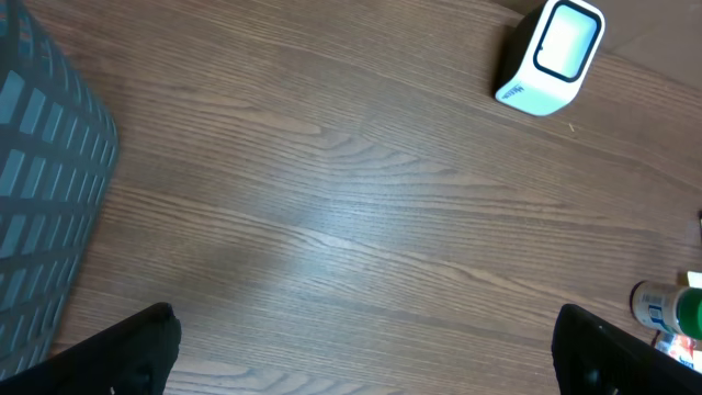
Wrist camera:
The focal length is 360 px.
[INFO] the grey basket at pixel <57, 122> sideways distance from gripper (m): left: 0.188
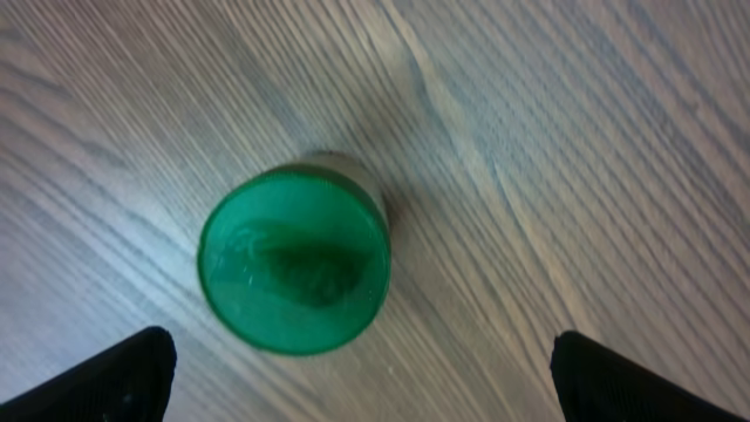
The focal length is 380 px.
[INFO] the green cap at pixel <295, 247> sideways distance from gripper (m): left: 0.025
